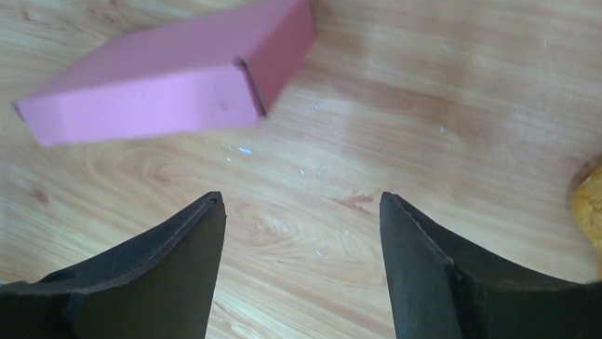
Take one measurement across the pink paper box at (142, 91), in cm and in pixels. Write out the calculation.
Real size ≈ 13.7 cm
Endpoints: (25, 121), (307, 50)
Size in pixels = √((307 - 25)² + (121 - 50)²) = 291 px
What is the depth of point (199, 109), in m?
0.15
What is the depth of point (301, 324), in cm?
27.0
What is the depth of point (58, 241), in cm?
33.2
